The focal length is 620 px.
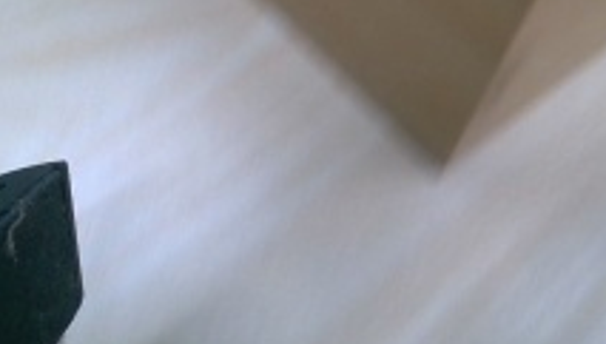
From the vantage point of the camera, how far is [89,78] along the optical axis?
0.471 ft

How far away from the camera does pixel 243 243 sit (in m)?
0.12

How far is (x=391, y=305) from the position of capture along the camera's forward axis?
121 millimetres

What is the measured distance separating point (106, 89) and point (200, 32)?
0.03 metres

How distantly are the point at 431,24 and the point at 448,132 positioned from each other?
0.03 meters

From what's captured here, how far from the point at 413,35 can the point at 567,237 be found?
0.06 metres

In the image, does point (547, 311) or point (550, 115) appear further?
point (550, 115)

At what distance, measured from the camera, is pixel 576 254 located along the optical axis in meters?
0.13

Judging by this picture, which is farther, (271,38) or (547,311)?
(271,38)

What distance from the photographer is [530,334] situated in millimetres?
120

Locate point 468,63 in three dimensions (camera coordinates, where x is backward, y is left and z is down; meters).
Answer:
(-0.117, -0.032, -0.021)

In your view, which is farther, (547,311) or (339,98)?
(339,98)

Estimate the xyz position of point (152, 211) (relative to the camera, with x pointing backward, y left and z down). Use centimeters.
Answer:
(-12.7, 3.1, 0.8)

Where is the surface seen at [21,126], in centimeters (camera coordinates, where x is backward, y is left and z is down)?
(-13.5, 6.1, -1.0)

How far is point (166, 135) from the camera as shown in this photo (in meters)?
0.14

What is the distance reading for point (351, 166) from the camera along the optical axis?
0.448ft

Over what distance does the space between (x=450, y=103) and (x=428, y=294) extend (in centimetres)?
3.9

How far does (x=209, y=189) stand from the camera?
0.13 meters

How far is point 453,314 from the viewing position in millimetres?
121

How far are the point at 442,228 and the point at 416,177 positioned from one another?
13mm

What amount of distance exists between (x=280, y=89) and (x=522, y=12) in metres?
0.06
